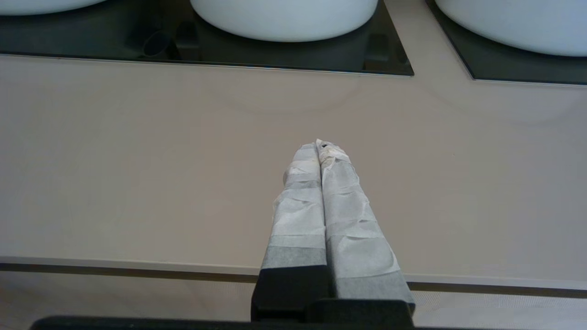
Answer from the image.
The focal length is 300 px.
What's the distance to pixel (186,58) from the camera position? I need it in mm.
394
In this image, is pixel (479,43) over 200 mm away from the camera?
yes
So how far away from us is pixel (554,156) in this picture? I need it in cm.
30.9
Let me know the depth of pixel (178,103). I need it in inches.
13.4
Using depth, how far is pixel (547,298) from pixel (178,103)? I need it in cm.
39.5
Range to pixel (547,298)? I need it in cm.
23.1
